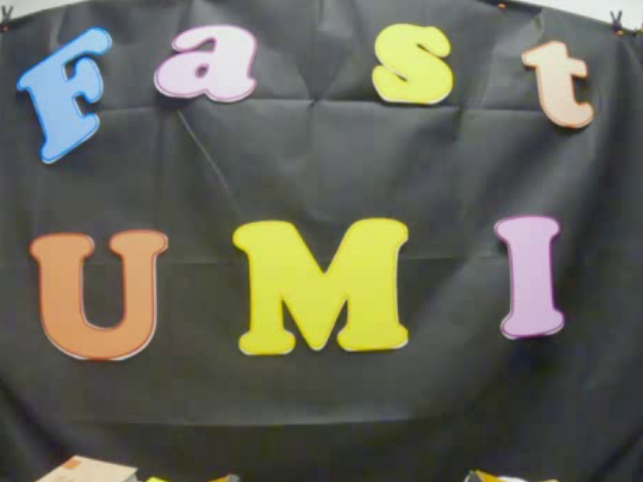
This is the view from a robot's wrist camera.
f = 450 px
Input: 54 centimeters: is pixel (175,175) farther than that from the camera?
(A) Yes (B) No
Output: A
